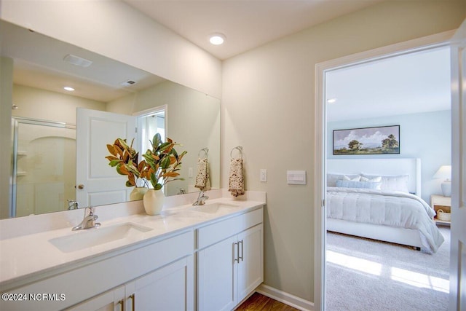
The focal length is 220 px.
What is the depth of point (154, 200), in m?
1.60
